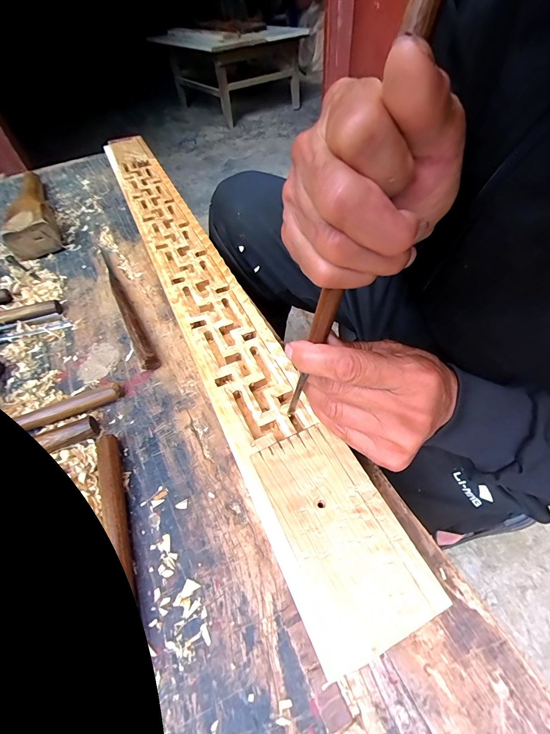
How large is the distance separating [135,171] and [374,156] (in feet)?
1.99

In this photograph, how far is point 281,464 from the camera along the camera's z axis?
23.9cm

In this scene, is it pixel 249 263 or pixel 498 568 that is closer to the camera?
pixel 249 263

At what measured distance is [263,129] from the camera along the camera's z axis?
2.16m

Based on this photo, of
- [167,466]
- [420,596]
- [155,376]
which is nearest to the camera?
[420,596]

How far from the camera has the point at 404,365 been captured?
197 millimetres

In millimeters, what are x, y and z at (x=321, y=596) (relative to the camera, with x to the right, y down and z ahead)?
(28, 138, 190)

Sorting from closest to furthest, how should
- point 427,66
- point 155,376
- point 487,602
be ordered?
point 427,66
point 155,376
point 487,602

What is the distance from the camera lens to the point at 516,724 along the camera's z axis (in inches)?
6.93

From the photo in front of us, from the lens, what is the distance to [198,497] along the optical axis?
0.843ft

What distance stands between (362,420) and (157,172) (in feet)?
1.94

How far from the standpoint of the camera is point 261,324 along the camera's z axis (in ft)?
1.08

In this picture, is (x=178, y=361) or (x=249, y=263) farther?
(x=249, y=263)

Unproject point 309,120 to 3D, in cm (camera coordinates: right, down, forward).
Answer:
(25.0, -179.1, 230.4)

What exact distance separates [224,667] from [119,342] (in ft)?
1.01

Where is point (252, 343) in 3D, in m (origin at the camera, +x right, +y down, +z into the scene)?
(-0.022, -0.023, 0.314)

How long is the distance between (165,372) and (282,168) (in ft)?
5.86

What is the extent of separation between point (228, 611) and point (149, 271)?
15.93 inches

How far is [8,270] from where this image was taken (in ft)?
1.52

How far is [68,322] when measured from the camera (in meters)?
0.39

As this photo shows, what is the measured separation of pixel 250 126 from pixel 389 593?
108.35 inches

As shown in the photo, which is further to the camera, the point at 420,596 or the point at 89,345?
the point at 89,345

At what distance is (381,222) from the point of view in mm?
136
